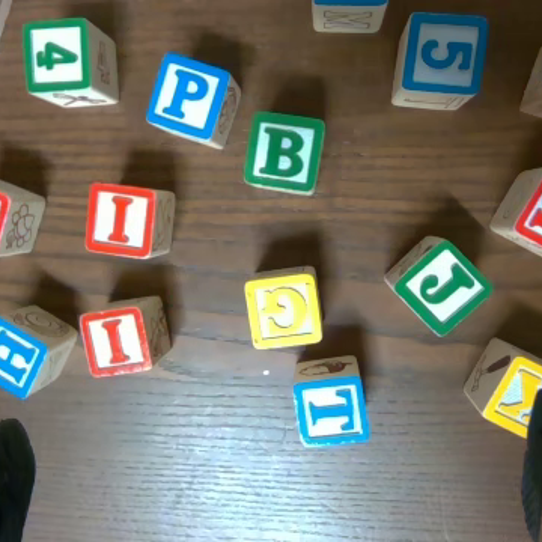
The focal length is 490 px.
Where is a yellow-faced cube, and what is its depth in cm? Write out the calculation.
Pixel: (280, 291)
Endpoints: (278, 271), (288, 344)
Span in the image = √((288 - 278)² + (344 - 271)²) = 74 px
True span ≈ 3.2 cm
Depth = focal length × true span / span in the image = 490 × 3.2 / 74 = 21.2 cm
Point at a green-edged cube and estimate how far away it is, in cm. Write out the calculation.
Pixel: (285, 152)
Endpoints: (278, 189), (290, 116)
Span in the image = √((290 - 278)² + (189 - 116)²) = 74 px
True span ≈ 3.0 cm
Depth = focal length × true span / span in the image = 490 × 3.0 / 74 = 19.9 cm
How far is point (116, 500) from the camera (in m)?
0.263
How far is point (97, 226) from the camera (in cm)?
21.5
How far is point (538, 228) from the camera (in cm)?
19.3
